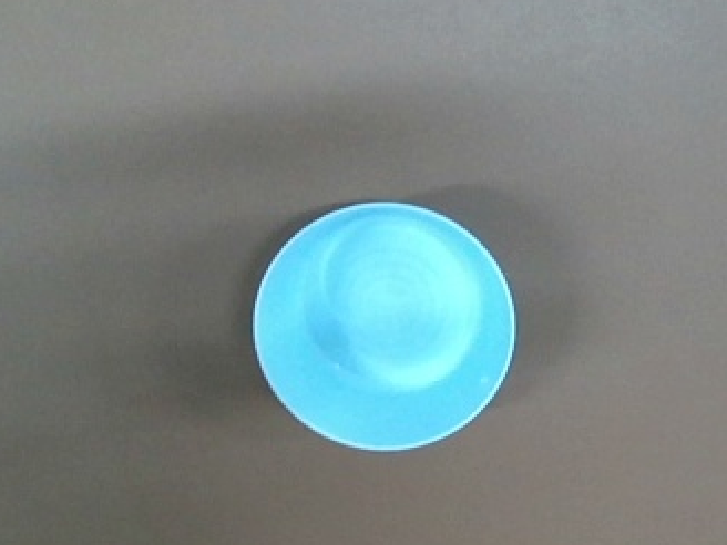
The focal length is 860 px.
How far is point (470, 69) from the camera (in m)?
0.41
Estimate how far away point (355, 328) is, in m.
0.44
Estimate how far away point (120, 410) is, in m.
0.45
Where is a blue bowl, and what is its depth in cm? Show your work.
Location: (384, 309)
Opposite edges: (294, 237), (473, 415)
Size in pixels = sqrt((473 - 294)^2 + (415 - 237)^2) = 252 px
Physical size: about 12.2 cm
Depth = focal length * physical size / size in pixels = 860 * 12.2 / 252 = 41.6 cm
